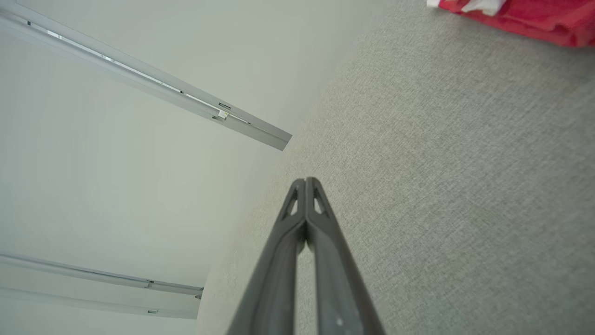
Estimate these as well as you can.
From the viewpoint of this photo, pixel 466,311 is 11.7 centimeters away.
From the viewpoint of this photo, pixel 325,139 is 30.0 centimeters away.
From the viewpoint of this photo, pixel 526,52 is 13.1 centimeters away.
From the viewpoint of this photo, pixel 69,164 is 70.6 centimeters away.
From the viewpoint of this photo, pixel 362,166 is 21.7 centimeters away.
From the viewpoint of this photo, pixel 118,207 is 83.4 centimeters away.
